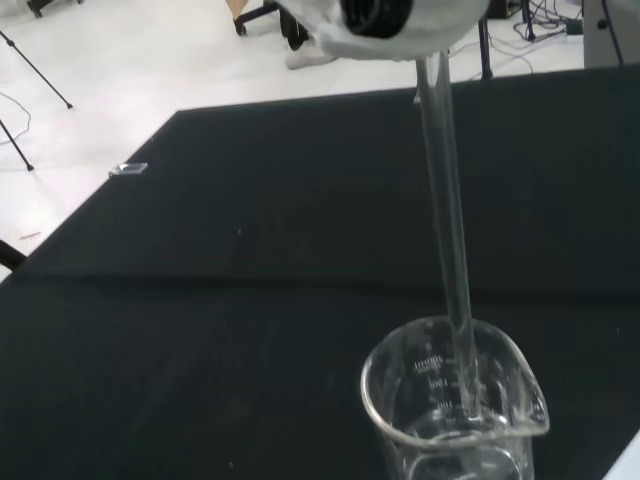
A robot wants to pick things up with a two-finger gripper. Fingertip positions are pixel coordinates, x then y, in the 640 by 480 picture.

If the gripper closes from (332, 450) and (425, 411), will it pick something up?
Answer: No

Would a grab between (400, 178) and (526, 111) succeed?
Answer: Yes

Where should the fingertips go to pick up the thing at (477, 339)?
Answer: [[283, 233], [483, 105]]

